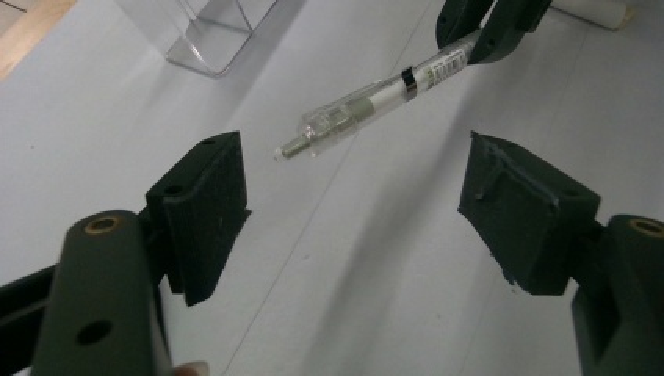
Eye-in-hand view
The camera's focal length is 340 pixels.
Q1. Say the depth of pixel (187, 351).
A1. 16.6 cm

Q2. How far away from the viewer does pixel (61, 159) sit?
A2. 23.3 cm

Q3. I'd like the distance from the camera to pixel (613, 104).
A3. 17.4 cm

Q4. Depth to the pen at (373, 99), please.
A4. 12.7 cm

